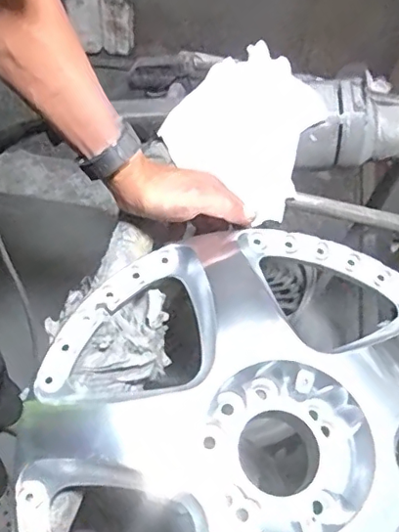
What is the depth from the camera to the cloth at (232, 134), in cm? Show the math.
Opposite edges: (177, 104), (294, 194)
True size across the line of sight ≈ 16.4 cm
Size in pixels = √((294 - 177)² + (194 - 104)²) = 148 px
Focal length ≈ 540 px
Distance = focal length × true size / size in pixels = 540 × 16.4 / 148 = 59.8 cm
